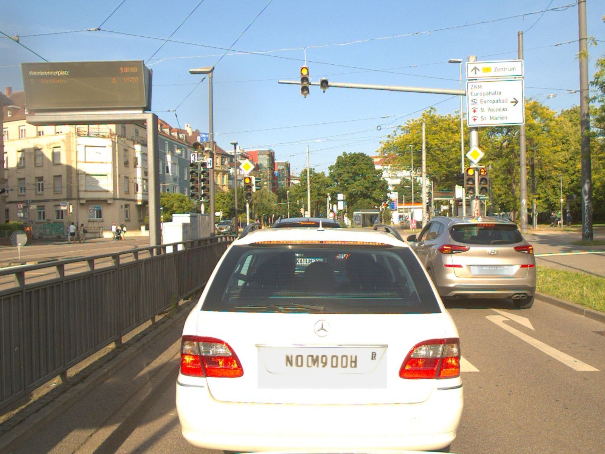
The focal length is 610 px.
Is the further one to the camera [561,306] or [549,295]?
[549,295]

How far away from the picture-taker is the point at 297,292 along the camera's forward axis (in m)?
3.79

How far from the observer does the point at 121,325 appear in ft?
21.0

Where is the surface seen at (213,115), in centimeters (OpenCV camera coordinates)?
(-202, -241, 1397)

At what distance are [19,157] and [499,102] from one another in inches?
2881

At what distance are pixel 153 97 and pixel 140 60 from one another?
765 mm

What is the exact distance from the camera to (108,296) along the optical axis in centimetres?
610

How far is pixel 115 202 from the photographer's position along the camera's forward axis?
76.5m

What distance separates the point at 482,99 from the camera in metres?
18.8

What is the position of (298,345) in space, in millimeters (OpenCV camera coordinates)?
(-22, 575, 3121)

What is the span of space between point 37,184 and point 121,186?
10.3m

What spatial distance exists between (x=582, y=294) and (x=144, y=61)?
29.2ft

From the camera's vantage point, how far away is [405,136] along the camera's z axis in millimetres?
67402

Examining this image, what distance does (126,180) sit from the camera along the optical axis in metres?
79.5

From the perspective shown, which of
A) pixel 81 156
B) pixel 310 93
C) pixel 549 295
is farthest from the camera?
pixel 81 156

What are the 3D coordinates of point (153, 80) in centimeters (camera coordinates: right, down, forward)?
(-215, -202, 888)

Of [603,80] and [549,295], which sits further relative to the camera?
[603,80]

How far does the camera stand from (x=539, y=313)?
33.9 ft

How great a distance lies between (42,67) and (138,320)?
147 inches

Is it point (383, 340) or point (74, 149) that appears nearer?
point (383, 340)

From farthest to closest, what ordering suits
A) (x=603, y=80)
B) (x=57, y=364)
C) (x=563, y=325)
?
1. (x=603, y=80)
2. (x=563, y=325)
3. (x=57, y=364)

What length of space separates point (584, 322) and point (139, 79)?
24.9ft

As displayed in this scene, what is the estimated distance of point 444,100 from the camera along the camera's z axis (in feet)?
62.3
